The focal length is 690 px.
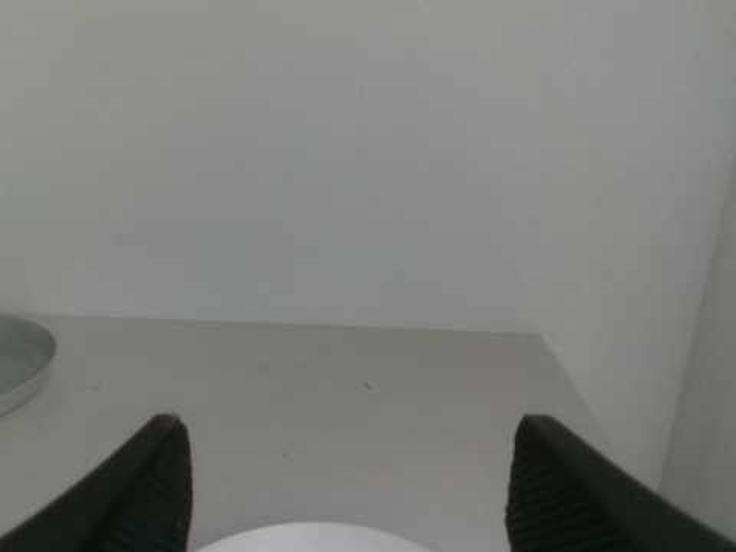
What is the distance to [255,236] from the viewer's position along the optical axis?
62.8 cm

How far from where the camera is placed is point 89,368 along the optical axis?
1.801 feet

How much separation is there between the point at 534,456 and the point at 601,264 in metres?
0.570

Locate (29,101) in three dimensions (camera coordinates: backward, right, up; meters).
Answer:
(-0.581, -0.292, 0.151)

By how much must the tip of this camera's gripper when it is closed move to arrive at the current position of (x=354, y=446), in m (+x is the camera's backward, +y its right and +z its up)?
(-0.345, -0.006, -0.082)

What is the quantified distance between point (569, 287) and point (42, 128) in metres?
0.493

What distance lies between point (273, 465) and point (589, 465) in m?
0.361

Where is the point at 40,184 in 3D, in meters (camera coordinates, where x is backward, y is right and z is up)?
(-0.606, -0.295, 0.083)

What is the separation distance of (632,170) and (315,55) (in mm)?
290

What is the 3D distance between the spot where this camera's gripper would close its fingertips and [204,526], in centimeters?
28.9

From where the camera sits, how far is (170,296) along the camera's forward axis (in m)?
0.646

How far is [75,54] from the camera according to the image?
570 mm

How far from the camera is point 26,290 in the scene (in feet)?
2.103

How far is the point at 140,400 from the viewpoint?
504 millimetres

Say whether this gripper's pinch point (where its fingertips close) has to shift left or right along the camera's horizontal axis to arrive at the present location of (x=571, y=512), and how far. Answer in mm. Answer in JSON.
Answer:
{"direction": "right", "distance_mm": 30}

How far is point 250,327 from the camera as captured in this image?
0.650 m

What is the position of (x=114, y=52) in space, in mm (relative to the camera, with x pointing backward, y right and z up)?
(-571, -214, 188)

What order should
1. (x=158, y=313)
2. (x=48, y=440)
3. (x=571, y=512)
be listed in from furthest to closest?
(x=158, y=313)
(x=48, y=440)
(x=571, y=512)

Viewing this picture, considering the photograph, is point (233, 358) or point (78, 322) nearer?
point (233, 358)

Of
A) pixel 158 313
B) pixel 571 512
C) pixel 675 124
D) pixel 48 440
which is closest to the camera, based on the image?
pixel 571 512

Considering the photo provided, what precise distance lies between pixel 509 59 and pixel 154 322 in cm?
39.5

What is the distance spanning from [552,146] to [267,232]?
0.259 m

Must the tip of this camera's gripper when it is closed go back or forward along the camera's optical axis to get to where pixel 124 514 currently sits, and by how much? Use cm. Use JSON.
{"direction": "back", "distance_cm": 3.7}

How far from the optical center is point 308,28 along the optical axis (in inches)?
22.46

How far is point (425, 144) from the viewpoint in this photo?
23.82 inches
